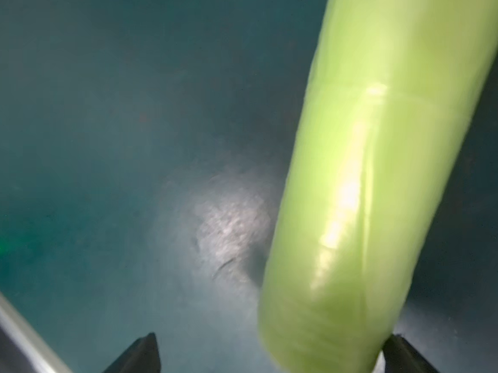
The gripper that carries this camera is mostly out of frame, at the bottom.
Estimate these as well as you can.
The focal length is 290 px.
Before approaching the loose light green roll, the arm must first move 3cm to the right and 6cm up.
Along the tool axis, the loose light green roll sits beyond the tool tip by 1cm.
